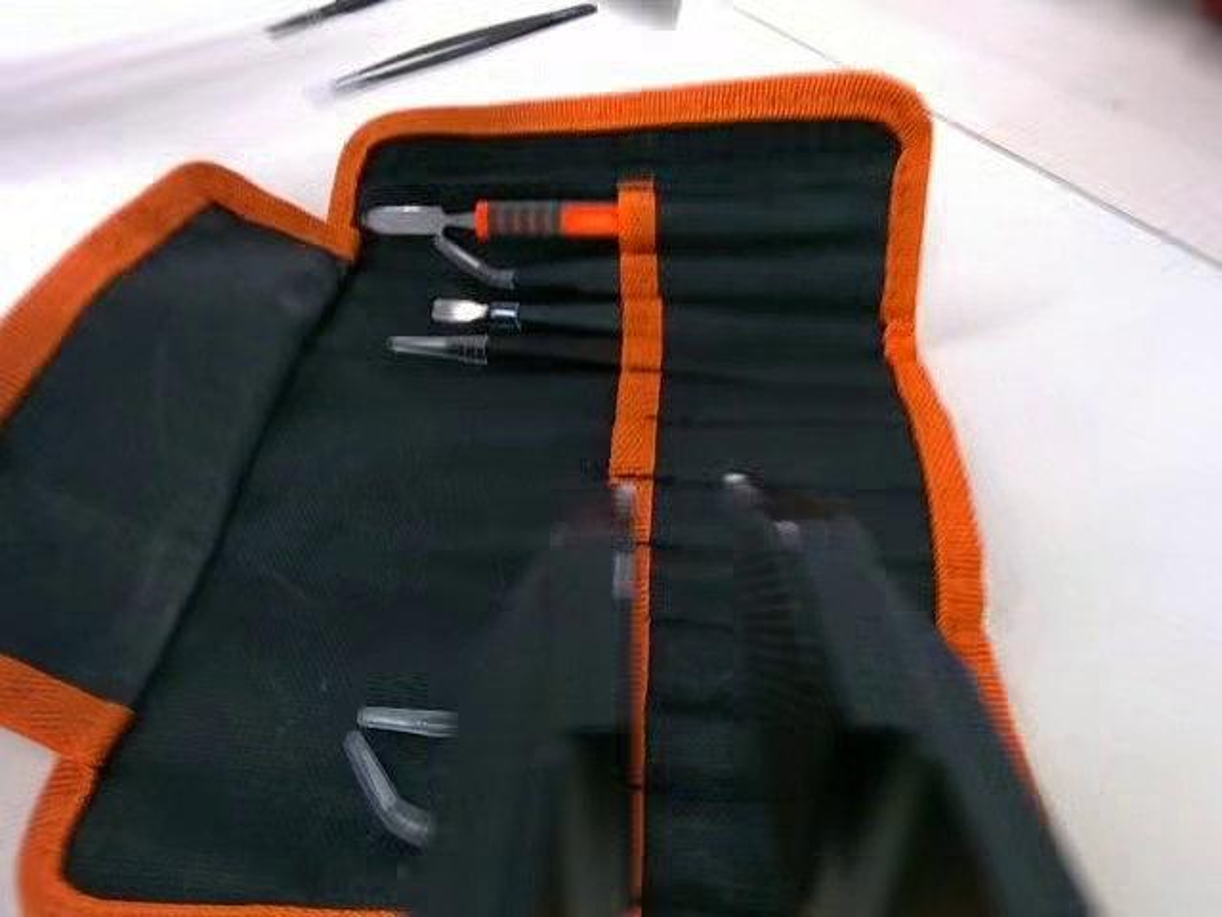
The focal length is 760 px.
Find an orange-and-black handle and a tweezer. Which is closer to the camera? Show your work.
Orange-and-black handle: pixel (499, 218), depth ≈ 19.7 cm
Tweezer: pixel (489, 37), depth ≈ 29.9 cm
Compare the depths: 19.7 < 29.9
Closer to the camera: orange-and-black handle
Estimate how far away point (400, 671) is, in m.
0.134
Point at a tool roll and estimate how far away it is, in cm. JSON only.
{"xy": [273, 520], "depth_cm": 15.2}
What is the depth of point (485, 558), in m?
0.148
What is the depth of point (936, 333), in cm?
18.6
